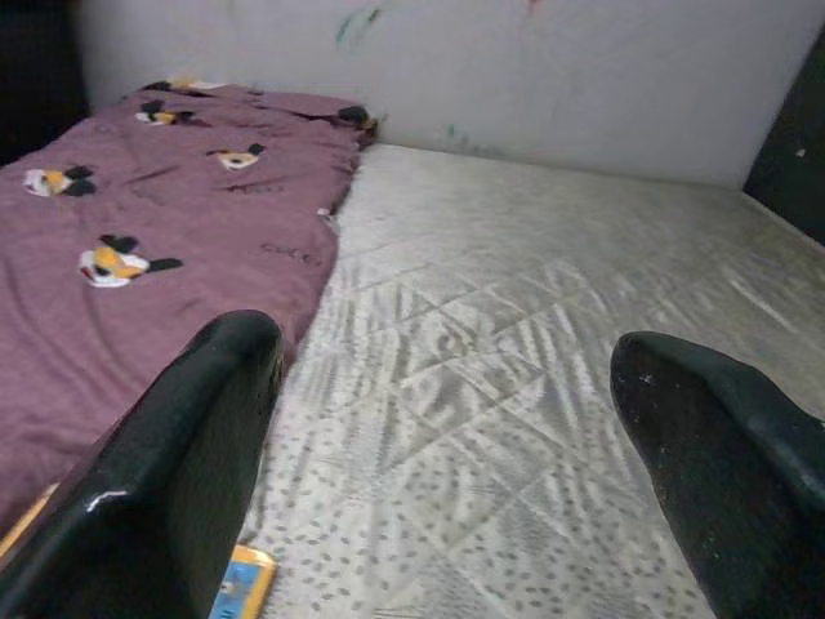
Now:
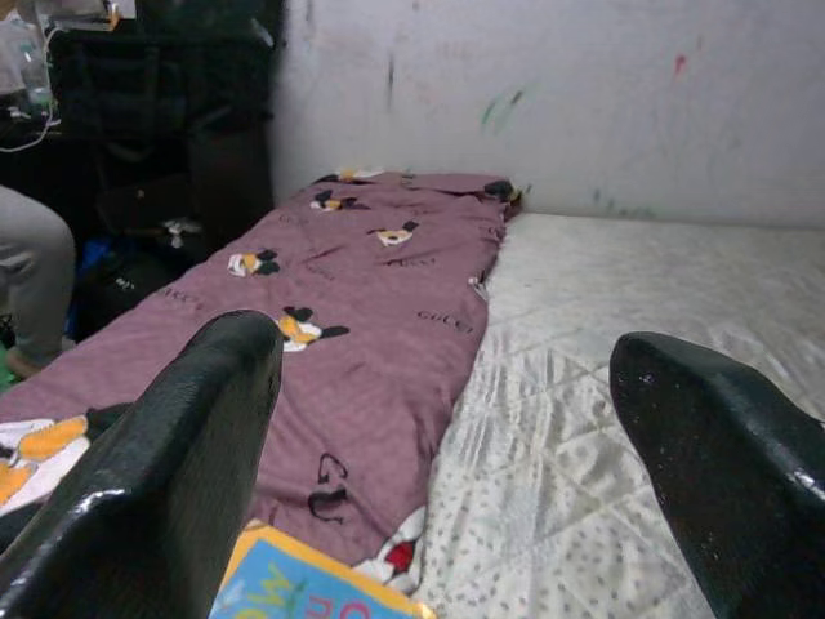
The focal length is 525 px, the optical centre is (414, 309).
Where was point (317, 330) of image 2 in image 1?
[144, 263]
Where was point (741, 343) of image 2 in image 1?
[569, 278]
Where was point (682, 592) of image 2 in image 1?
[507, 508]
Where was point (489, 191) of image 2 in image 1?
[343, 117]
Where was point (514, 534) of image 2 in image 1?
[357, 470]
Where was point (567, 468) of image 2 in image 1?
[411, 402]
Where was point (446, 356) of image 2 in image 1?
[292, 292]
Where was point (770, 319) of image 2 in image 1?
[595, 257]
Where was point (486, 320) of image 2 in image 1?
[335, 254]
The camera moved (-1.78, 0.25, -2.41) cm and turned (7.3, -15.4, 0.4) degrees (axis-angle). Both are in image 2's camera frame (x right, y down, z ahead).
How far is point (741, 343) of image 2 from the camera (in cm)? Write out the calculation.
In image 1: (569, 278)
Lens distortion: small
With the camera's turn undone = (569, 278) rotated by (-7.3, 15.4, -0.4) degrees = (740, 344)
Disparity in x = 740 - 741 = -1 px, too small to triangulate
Depth by eye ≈ 82.7 cm
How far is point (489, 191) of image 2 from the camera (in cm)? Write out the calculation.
In image 1: (343, 117)
Lens distortion: small
With the camera's turn undone = (343, 117) rotated by (-7.3, 15.4, -0.4) degrees = (484, 190)
Disparity in x = 484 - 489 = -5 px, too small to triangulate
Depth by eye ≈ 136.8 cm
